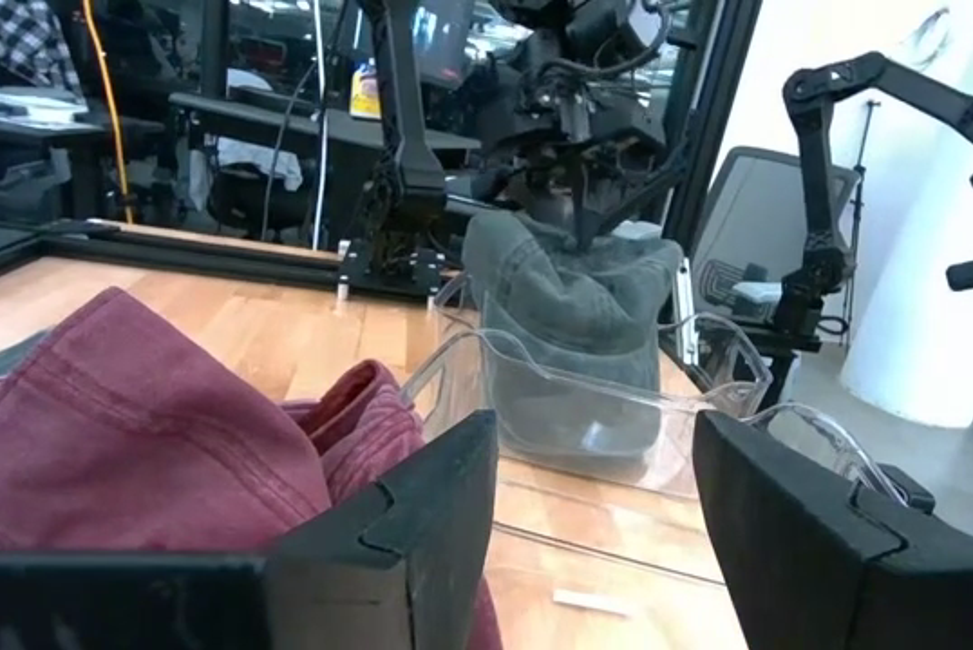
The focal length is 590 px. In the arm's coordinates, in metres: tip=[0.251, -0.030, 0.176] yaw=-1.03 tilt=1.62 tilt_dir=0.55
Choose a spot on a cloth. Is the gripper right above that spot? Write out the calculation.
Cloth: at (134, 453)
Going straight down, the gripper lands: below the image
Error right in the image ≈ -0.142 m
Error up in the image ≈ 0.084 m
Image right, in the arm's axes = (cos(yaw), sin(yaw)) = (cos(-1.03), sin(-1.03)) = (0.515, -0.857)
Image up, in the arm's axes = (-sin(yaw), cos(yaw)) = (0.857, 0.515)
Move = error right × image right + error up × image up = -0.142 × (0.515, -0.857) + 0.084 × (0.857, 0.515) = (-0.001, 0.165) m
New position = tip + move = (0.251, -0.030) + (-0.001, 0.165) = (0.250, 0.135) m
Length of the move = √((-0.001)² + 0.165²) = 0.165 m
Lined up (within 0.02 m)? 0.165 ≥ 0.02, so no
